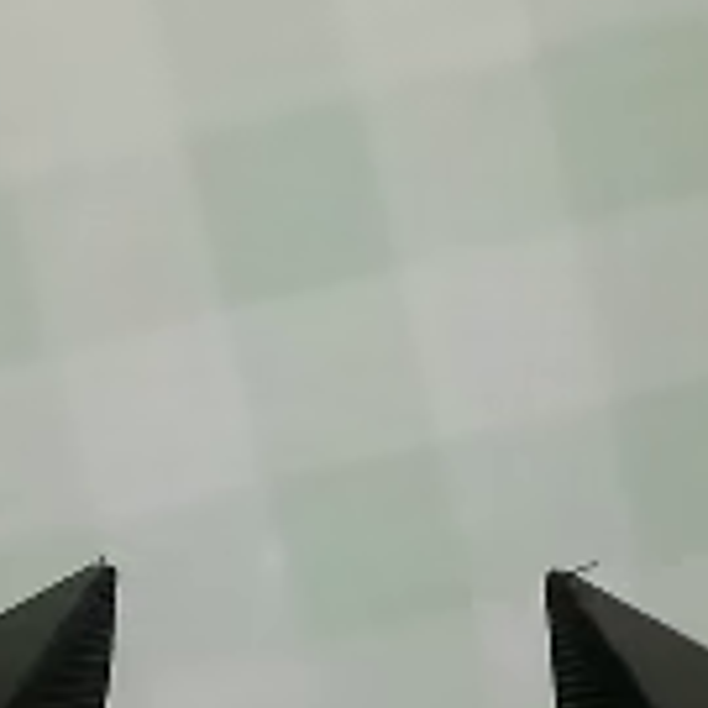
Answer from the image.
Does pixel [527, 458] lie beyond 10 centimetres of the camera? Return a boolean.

True

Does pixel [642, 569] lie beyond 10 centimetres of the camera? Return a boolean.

True

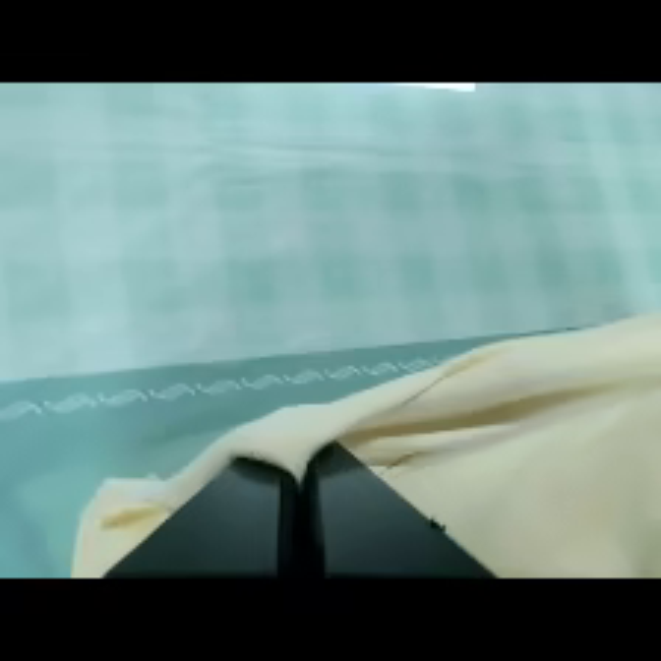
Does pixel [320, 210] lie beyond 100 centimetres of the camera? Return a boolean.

False

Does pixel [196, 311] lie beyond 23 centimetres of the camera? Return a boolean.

True

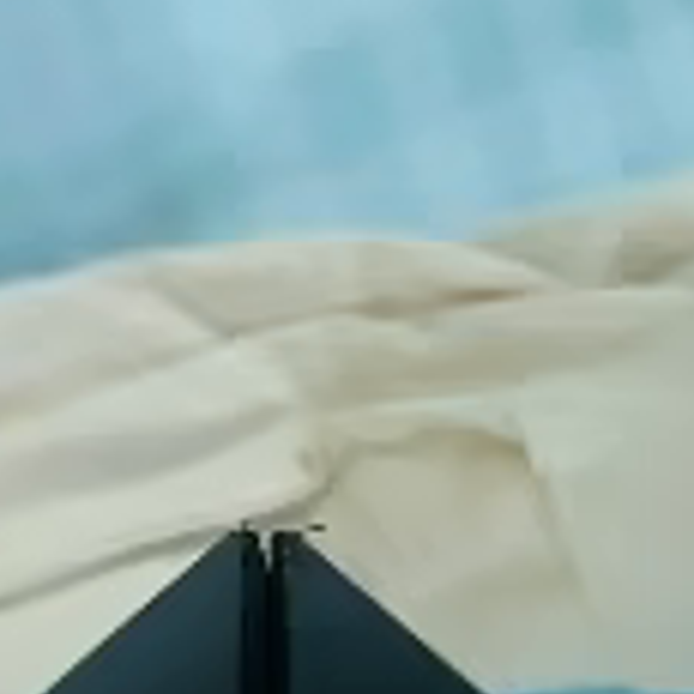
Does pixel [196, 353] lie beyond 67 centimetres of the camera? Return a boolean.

False

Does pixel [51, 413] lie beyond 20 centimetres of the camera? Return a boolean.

True

